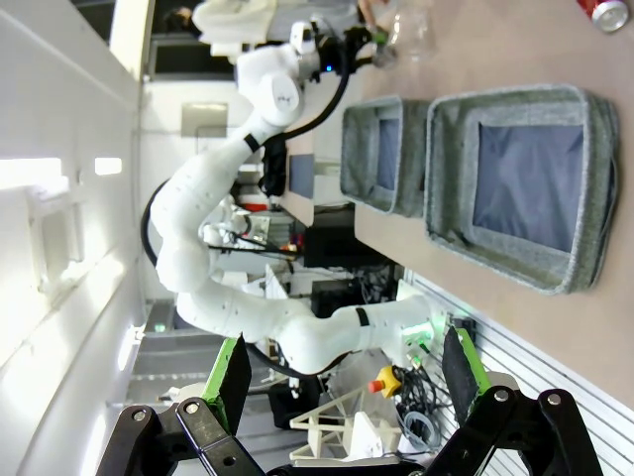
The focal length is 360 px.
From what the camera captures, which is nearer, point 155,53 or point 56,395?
point 56,395

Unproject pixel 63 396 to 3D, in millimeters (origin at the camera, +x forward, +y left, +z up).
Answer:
(2132, 1906, -1131)

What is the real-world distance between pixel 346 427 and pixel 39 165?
2.88 meters

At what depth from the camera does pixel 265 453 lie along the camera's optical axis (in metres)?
3.55

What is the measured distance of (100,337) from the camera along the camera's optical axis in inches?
126.83

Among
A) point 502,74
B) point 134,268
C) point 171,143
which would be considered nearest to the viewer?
point 502,74

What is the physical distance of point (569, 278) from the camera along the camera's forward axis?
29.9 centimetres

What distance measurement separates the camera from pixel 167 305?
5.37m

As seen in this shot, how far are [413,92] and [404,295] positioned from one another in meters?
0.58

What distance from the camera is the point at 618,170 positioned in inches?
11.32

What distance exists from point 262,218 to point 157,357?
3164 millimetres

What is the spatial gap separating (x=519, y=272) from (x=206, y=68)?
6.33m

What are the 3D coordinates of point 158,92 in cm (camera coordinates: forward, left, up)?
(539.0, 264.6, 261.4)

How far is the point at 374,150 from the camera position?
0.86 metres

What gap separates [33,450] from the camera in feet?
4.82

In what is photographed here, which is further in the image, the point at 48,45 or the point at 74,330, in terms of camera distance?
the point at 74,330

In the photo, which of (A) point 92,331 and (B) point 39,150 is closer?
(B) point 39,150

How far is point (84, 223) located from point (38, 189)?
100.7 centimetres

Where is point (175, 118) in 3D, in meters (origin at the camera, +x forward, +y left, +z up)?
(5.641, 2.362, 2.194)

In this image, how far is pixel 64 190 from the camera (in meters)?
2.61

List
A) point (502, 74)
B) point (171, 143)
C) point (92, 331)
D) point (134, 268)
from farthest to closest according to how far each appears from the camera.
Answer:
1. point (171, 143)
2. point (134, 268)
3. point (92, 331)
4. point (502, 74)

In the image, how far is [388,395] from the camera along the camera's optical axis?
1039 millimetres

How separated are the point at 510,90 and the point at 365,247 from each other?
1733mm
